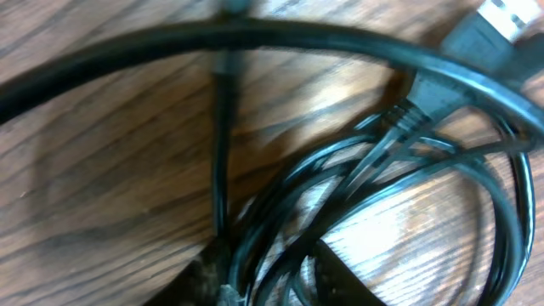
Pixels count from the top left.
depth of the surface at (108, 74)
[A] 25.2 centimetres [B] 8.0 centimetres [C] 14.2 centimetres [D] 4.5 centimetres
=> B
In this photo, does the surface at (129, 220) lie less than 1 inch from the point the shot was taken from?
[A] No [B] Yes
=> A
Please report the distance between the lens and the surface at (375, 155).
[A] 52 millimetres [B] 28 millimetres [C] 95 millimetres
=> C
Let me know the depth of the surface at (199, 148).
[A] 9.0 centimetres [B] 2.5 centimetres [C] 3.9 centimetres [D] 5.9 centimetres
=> A
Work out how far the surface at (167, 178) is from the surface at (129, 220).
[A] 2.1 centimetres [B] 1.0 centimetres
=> A
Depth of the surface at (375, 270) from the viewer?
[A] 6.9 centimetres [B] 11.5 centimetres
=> B
